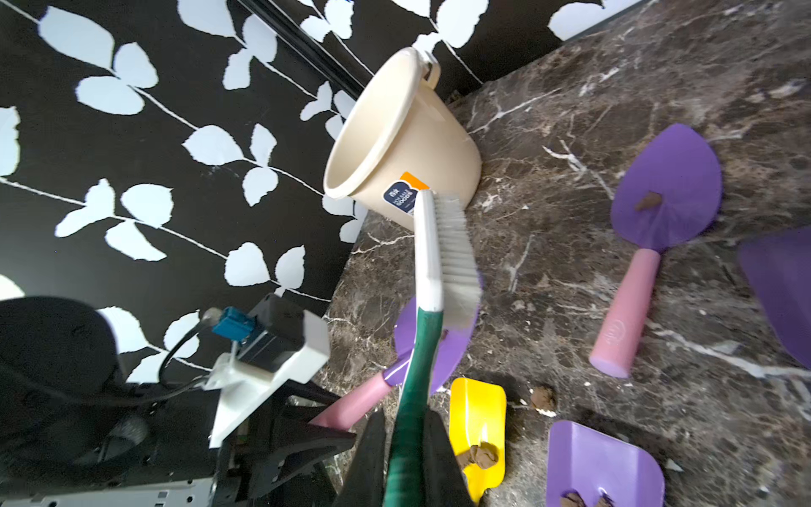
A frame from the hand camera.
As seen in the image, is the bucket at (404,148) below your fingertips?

No

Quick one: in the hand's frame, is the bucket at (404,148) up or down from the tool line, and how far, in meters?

0.046m up

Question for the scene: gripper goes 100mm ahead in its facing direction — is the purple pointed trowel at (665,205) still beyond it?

Yes

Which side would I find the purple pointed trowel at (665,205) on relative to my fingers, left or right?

Right

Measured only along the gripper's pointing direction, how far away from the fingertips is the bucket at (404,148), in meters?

0.307m

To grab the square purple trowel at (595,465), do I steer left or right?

Right

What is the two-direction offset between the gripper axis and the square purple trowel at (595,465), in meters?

0.143m right, 0.133m down

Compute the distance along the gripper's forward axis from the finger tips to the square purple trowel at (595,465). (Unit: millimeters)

64mm

